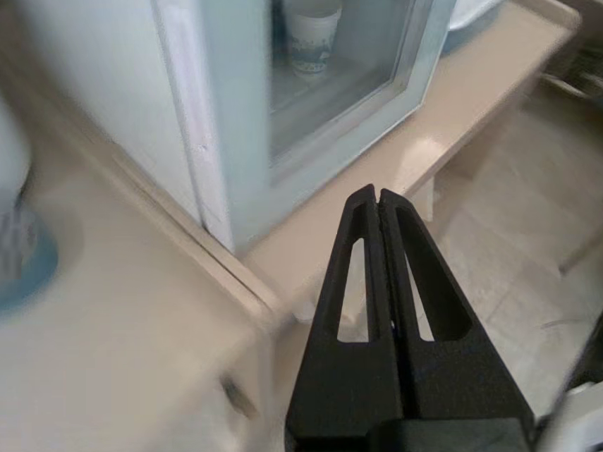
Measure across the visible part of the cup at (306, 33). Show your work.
Physical size ≈ 6.2 cm
Opposite edges: (287, 33), (334, 33)
Size in the image = 334 - 287 = 47 px
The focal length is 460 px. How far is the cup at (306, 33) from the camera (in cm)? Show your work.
Depth = focal length × physical size / size in the image = 460 × 6.2 / 47 = 60.7 cm
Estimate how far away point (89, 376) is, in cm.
45.4
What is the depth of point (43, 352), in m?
0.462
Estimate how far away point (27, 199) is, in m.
0.553
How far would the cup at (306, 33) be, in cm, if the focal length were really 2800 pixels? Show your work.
Depth = focal length × physical size / size in the image = 2800 × 6.2 / 47 = 369.4 cm
